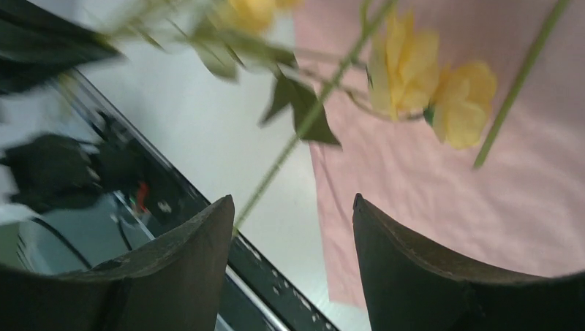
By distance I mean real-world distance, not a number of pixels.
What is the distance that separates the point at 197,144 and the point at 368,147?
0.223 metres

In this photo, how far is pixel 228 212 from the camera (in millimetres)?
136

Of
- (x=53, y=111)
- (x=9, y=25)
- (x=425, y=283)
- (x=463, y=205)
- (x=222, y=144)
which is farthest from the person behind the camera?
(x=53, y=111)

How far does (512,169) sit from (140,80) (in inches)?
17.76

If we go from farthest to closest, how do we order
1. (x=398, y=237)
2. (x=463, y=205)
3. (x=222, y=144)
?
1. (x=222, y=144)
2. (x=463, y=205)
3. (x=398, y=237)

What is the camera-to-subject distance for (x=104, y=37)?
237 mm

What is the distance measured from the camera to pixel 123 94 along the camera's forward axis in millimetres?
468

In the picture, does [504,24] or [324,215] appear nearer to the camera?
[504,24]

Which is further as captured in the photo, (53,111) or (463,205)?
(53,111)

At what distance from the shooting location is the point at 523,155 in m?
0.220

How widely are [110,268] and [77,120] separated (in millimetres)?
590

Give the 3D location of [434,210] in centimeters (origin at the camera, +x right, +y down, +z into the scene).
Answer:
(11.8, 3.7, 25.9)

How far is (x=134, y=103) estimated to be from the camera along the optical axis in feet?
1.504

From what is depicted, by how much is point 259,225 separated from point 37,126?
1.859ft

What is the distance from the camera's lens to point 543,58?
0.206 m

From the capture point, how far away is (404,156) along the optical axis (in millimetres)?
265

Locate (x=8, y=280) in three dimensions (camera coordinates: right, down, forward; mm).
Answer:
(-33, 13, 36)

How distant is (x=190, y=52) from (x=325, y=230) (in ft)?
0.868

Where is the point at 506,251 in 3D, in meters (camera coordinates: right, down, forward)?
(0.162, 0.065, 0.235)

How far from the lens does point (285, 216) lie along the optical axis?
34.3cm

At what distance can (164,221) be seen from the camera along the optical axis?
45.1 cm

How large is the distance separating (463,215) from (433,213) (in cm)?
2.2

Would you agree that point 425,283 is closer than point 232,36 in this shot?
Yes
